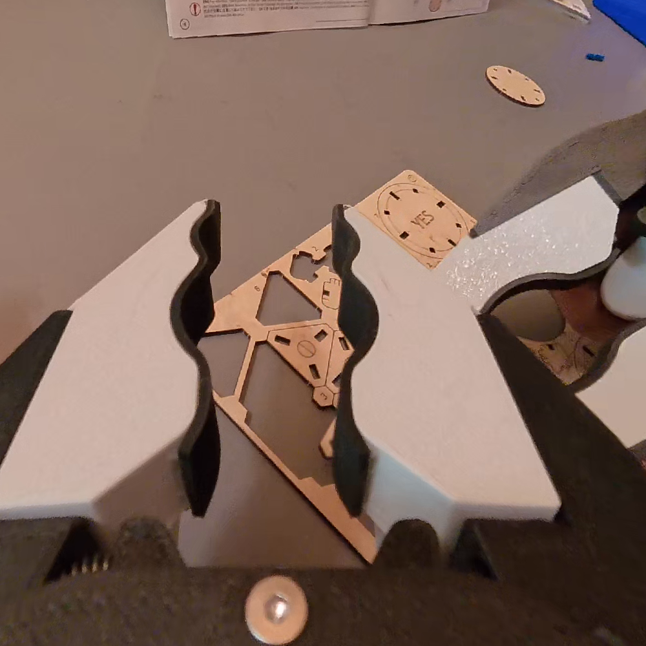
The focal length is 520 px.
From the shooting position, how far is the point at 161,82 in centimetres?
27.3

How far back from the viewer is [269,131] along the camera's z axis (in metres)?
0.28

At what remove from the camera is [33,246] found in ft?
0.64

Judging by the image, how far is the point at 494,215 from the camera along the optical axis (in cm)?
16.8

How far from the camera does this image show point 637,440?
154 mm

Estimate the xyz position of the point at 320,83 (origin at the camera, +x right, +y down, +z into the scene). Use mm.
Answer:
(-3, -162, 327)

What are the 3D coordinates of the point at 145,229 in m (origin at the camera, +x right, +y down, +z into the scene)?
(-0.078, -0.042, 0.217)

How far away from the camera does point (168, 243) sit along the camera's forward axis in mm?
109

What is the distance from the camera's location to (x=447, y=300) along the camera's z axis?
0.10m

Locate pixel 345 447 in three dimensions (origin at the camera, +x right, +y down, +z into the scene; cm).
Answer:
(0.3, 1.7, 8.1)

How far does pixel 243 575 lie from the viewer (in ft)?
0.19

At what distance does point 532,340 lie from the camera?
0.865 feet
